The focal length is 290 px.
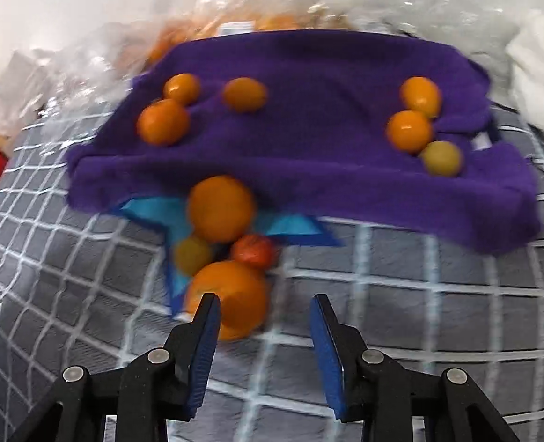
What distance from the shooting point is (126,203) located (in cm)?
21.0

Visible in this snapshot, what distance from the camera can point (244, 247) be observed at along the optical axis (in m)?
0.16

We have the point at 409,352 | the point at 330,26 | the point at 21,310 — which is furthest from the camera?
the point at 330,26

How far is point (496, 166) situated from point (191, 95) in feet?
0.87

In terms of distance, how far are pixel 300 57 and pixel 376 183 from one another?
0.20m

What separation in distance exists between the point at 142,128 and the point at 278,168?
137 mm

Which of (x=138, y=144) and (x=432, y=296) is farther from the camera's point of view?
(x=138, y=144)

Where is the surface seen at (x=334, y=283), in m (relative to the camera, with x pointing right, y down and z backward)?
(0.035, 0.034, -0.154)

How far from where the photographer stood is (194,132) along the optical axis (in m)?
0.24

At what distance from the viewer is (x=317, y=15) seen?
0.30m

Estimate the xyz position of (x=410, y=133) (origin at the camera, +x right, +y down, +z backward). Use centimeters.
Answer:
(9.4, -5.9, -17.3)

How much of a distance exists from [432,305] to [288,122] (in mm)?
171

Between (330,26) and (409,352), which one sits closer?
(409,352)

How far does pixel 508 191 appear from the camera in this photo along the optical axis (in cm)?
12.4

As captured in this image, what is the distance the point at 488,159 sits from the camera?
0.511 feet

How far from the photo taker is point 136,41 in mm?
323

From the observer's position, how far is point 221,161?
0.17 meters
